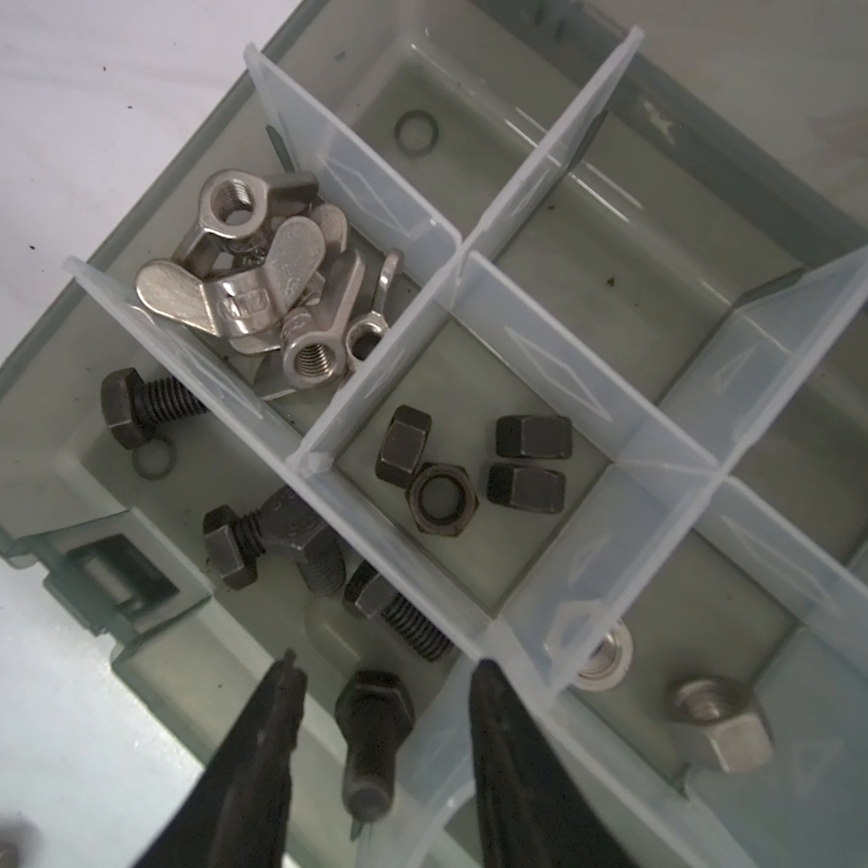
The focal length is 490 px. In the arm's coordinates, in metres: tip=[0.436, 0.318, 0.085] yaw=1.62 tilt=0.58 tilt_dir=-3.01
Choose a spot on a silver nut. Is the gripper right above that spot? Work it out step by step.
Silver nut: pixel (722, 736)
Spot straight below the gripper: (383, 615)
Error right in the picture ≈ 0.091 m
Error up in the picture ≈ -0.027 m
Picture right, in the arm's axes = (cos(yaw), sin(yaw)) = (cos(1.62), sin(1.62)) = (-0.049, 0.999)
Picture up, in the arm's axes = (-sin(yaw), cos(yaw)) = (-0.999, -0.049)
Move = error right * picture right + error up * picture up = 0.091 * (-0.049, 0.999) + (-0.027) * (-0.999, -0.049) = (0.023, 0.092) m
Target = tip + move = (0.436, 0.318) + (0.023, 0.092) = (0.459, 0.410) m
Length of the move = sqrt(0.023^2 + 0.092^2) = 0.095 m
Lined up (within 0.02 m)? 0.095 >= 0.02, so no
